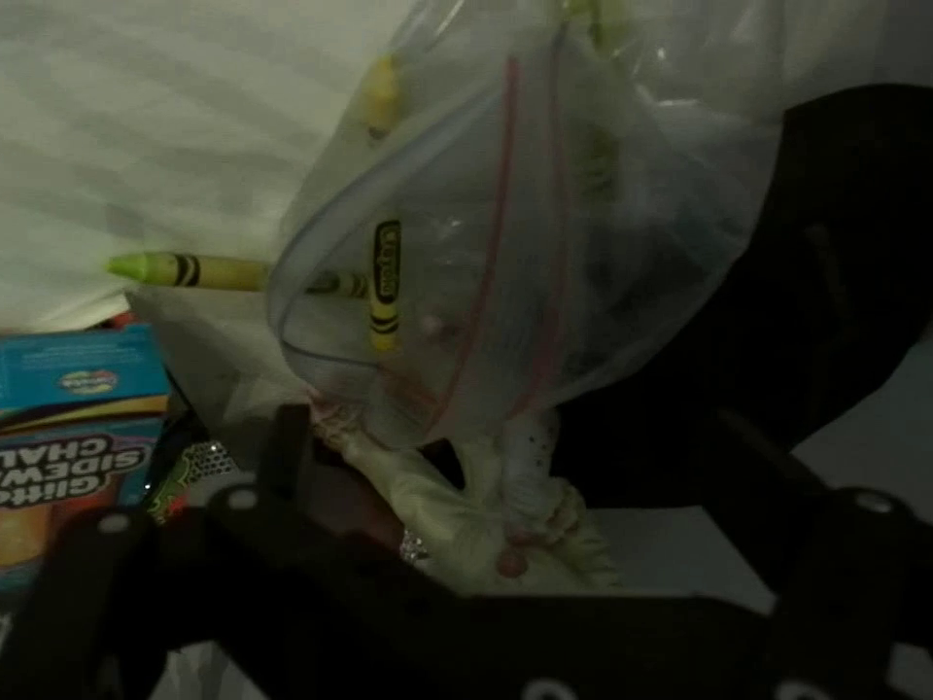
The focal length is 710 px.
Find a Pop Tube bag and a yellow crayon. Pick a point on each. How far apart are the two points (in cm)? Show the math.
Pop Tube bag: pixel (627, 183), depth ≈ 19.2 cm
Yellow crayon: pixel (385, 283), depth ≈ 19.4 cm
Difference in the image plane ≈ 7.0 cm
Depth difference = 19.4 - 19.2 = 0.2 cm
Total distance = √(difference in the image plane² + depth difference²) = √(7.0² + 0.2²) = 7.0 cm
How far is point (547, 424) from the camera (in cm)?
24.3
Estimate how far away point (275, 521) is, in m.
0.109
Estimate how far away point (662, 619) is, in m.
0.091
